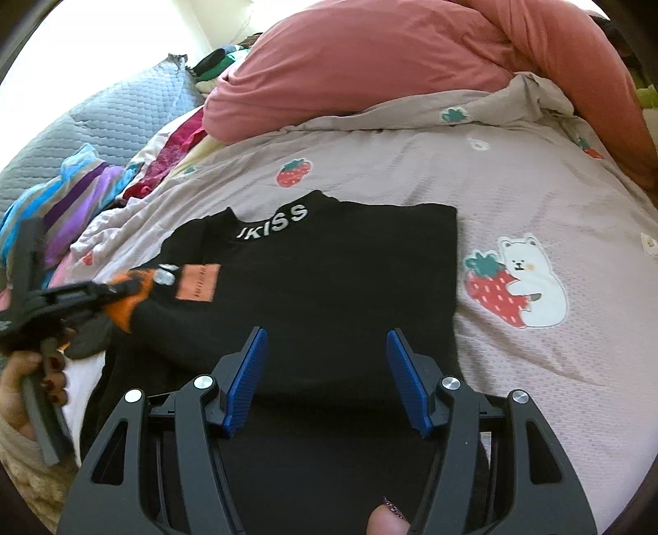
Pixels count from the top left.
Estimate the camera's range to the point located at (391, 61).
0.285 m or so.

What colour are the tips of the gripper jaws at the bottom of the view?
Blue

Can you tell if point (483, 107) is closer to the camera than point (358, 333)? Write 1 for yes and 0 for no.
0

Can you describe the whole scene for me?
A black top with white lettering at the neckline lies spread out on a pale sheet printed with strawberries and white bears. Dark gripper jaws with blue tips reach in from the bottom, while a hand on the left holds another gripper with orange tips near the top's sleeve. Pink bedding, a quilted bluish-grey item and other colourful fabrics are piled behind.

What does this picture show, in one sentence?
Two grippers, one of them held by a hand on the left, are positioned around a dark top laid out on a bed.

